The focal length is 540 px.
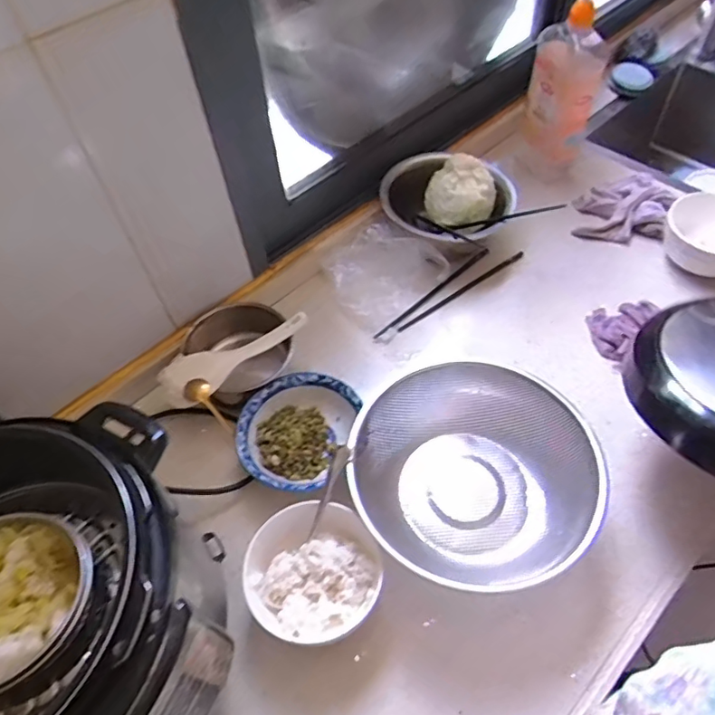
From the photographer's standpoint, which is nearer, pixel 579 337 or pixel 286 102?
pixel 579 337

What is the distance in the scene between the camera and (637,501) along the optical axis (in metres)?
0.579

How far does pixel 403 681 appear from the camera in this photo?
0.499 metres

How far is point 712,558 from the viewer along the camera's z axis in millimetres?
740

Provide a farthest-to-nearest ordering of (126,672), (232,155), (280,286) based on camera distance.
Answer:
(280,286), (232,155), (126,672)

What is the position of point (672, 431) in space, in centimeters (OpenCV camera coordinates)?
(27.2, 6.4, 46.6)

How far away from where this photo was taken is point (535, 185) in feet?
3.169

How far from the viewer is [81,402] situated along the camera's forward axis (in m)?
0.659

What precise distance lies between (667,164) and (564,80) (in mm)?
559

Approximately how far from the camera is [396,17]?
3.378 feet

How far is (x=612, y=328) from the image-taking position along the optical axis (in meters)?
0.699

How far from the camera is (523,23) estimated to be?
1.077 meters

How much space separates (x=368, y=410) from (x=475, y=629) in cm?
24.4

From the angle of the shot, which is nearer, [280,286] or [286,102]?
[280,286]

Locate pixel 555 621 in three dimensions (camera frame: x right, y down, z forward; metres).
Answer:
(0.194, 0.258, 0.520)

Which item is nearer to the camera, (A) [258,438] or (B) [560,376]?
(A) [258,438]

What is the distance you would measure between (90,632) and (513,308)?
620mm

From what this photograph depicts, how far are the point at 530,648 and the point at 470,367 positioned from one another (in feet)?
0.937

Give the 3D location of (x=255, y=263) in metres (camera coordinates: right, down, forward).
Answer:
(-0.139, -0.127, 0.742)

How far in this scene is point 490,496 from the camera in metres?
0.590

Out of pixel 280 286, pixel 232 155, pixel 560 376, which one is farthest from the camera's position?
pixel 280 286

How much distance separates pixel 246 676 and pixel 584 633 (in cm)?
32.6

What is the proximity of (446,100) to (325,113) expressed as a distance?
0.323 meters
